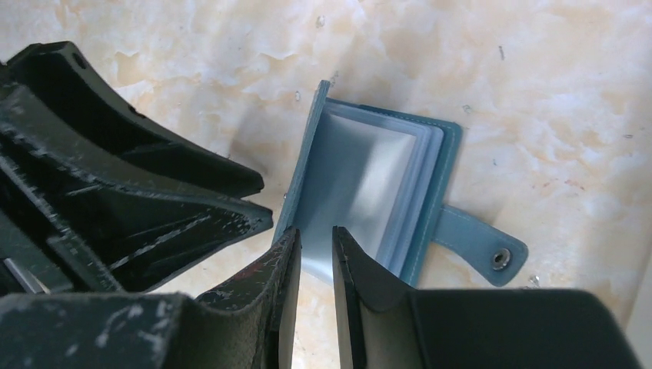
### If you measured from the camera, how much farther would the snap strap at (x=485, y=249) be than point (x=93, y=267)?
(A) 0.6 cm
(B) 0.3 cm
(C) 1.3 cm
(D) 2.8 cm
(D) 2.8 cm

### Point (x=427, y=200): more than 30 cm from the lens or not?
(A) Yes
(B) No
(B) No

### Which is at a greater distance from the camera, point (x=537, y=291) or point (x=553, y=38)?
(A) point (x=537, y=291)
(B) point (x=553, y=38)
(B) point (x=553, y=38)

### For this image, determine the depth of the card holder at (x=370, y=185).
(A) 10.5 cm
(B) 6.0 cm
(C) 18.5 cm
(C) 18.5 cm

